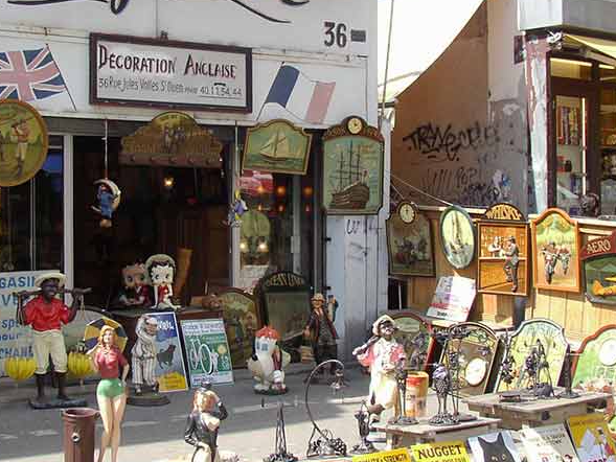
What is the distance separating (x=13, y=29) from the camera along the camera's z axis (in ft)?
32.1

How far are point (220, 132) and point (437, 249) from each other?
3.04 metres

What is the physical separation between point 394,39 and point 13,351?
704cm

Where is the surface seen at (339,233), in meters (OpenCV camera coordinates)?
(0.38, 0.03, 12.28)

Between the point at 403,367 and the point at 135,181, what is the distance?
501cm

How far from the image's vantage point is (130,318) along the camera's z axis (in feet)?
35.0

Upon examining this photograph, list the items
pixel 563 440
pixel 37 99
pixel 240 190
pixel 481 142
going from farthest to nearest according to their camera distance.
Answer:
pixel 481 142
pixel 240 190
pixel 37 99
pixel 563 440

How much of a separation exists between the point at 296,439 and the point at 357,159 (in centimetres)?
463

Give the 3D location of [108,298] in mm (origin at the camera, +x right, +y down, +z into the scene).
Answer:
(-2342, 791, 11694)

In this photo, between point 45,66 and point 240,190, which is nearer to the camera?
point 45,66

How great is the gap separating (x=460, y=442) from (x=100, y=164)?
613 cm

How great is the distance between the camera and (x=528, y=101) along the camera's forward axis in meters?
13.1

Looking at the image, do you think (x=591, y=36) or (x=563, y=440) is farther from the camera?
(x=591, y=36)

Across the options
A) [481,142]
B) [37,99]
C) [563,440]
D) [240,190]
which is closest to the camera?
[563,440]

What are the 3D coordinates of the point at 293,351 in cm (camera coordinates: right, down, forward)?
(-18, 143, 1196)

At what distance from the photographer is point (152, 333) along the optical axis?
9.73m

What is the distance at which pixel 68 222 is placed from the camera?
34.9 ft

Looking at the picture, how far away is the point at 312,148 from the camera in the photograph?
40.3 feet

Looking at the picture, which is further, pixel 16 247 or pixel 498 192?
pixel 498 192

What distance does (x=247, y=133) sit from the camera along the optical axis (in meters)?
11.5

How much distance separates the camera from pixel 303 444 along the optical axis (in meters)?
8.30

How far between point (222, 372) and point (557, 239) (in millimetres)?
3938

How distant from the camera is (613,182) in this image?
50.7ft
